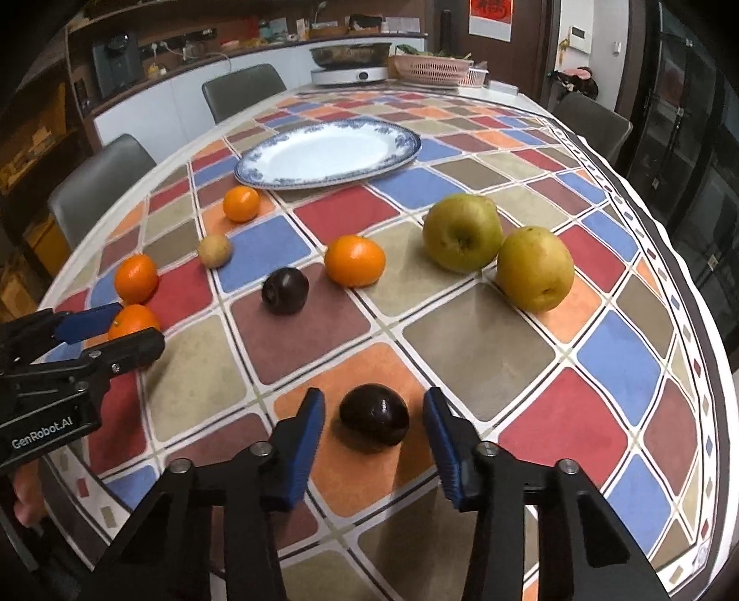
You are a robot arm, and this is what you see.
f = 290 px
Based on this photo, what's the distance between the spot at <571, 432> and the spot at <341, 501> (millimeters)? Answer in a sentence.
The real-world distance between the spot at <571, 432> and the spot at <341, 501> is approximately 119mm.
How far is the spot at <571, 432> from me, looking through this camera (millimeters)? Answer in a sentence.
The estimated depth of the spot at <571, 432> from the camera is 114mm.
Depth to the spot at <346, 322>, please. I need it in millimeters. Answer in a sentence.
The camera is separated from the spot at <346, 322> by 159mm.
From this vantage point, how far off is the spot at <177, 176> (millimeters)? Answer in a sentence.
From the lens, the spot at <177, 176> is about 323mm away.
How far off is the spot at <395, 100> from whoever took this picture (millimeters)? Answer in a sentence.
Measured from the camera, the spot at <395, 100> is 487mm away.
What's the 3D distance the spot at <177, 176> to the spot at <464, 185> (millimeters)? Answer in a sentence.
The estimated distance from the spot at <464, 185> to the spot at <177, 176> is 411mm.
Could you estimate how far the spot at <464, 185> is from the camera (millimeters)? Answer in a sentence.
The z-distance from the camera to the spot at <464, 185> is 245mm.
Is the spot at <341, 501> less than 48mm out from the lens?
no
